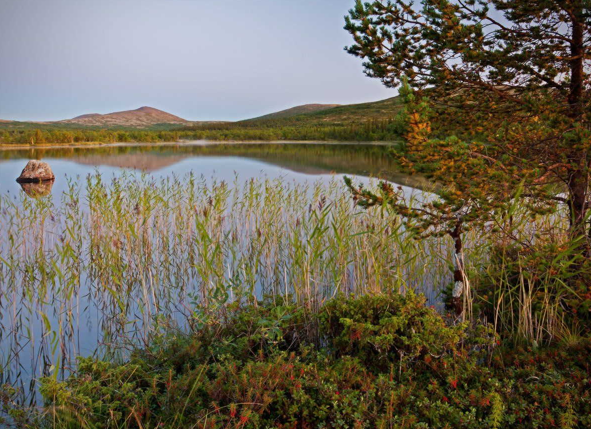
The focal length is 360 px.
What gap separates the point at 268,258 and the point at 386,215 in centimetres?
304

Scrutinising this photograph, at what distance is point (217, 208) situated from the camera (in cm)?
629

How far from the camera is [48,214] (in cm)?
761

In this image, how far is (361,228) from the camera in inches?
222

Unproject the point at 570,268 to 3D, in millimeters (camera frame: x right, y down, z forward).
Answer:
(2628, 520, 3387)

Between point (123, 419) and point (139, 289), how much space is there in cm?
343

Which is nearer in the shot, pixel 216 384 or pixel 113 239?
pixel 216 384

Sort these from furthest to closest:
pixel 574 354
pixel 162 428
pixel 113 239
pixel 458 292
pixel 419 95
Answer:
pixel 113 239
pixel 419 95
pixel 458 292
pixel 574 354
pixel 162 428

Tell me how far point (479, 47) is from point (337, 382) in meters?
3.90

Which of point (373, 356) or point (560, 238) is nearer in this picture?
point (373, 356)

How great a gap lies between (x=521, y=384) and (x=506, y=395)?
0.54ft

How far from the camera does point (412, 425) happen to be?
5.91 feet

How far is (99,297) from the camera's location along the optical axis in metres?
4.90

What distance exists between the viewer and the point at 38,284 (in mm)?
4910

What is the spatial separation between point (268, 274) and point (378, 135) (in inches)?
1710

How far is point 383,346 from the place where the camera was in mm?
2365

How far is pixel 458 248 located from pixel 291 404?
1.89 meters

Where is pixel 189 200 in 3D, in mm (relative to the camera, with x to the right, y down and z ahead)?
(-2234, -294, 7477)

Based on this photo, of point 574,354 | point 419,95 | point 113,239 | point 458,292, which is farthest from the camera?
point 113,239

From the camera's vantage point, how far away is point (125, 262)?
5.90 metres

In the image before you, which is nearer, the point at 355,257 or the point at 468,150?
the point at 468,150

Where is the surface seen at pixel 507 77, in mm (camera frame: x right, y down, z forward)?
(2421, -1557, 4039)

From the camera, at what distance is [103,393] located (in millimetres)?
2142
